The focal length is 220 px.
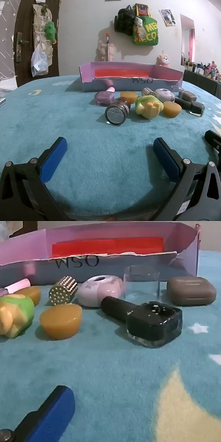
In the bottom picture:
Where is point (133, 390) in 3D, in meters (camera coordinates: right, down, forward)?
(0.013, 0.034, 0.123)

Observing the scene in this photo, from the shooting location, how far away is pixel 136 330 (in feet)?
0.537

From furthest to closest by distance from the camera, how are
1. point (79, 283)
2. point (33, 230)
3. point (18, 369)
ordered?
point (33, 230), point (79, 283), point (18, 369)

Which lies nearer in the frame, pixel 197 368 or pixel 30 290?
pixel 197 368

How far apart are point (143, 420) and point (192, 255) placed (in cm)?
22.2

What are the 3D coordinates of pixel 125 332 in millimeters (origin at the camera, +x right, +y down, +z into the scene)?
(12, 1, 179)

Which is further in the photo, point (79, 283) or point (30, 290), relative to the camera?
point (79, 283)

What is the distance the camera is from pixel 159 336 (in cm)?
15.2

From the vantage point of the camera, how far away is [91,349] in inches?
6.44

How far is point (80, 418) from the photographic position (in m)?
0.110

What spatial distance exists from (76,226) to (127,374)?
0.431 m

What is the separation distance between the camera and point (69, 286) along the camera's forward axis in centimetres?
23.6

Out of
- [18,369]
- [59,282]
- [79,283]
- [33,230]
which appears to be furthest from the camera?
[33,230]

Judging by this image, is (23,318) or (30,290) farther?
(30,290)

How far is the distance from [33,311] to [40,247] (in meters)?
0.325

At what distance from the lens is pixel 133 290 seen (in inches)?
9.37

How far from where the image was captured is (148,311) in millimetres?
164

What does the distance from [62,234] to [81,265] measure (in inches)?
10.04

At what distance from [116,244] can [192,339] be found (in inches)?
14.33

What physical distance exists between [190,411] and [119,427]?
37 millimetres

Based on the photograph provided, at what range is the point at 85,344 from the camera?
6.72 inches

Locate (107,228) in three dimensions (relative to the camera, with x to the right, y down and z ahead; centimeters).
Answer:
(-1.6, -22.5, 45.5)

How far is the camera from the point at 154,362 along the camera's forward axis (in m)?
0.143
